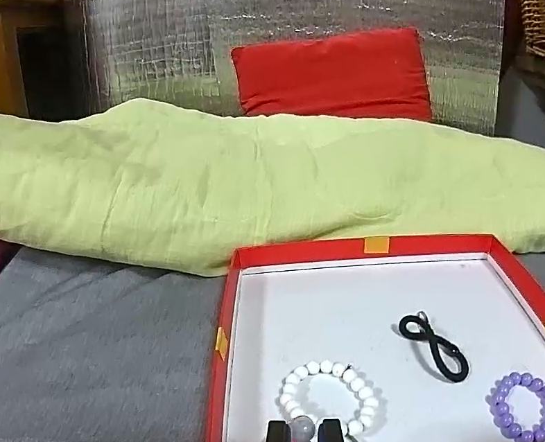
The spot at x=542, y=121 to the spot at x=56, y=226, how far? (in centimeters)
roughly 113.4 centimeters
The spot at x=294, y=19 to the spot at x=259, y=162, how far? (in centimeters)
roughly 58.4 centimeters
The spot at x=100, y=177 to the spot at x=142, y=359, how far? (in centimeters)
roughly 19.4 centimeters
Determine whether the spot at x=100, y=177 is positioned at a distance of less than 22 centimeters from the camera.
nope
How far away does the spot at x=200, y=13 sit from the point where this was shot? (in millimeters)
887 millimeters or so.
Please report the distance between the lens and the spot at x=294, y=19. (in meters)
Around 0.896 meters.
